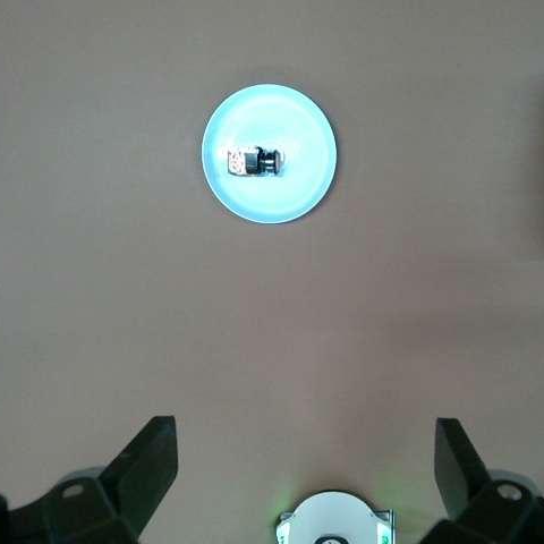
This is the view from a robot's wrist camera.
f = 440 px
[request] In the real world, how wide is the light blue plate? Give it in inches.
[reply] roughly 7.2 inches
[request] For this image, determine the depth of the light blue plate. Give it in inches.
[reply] 23.7 inches from the camera.
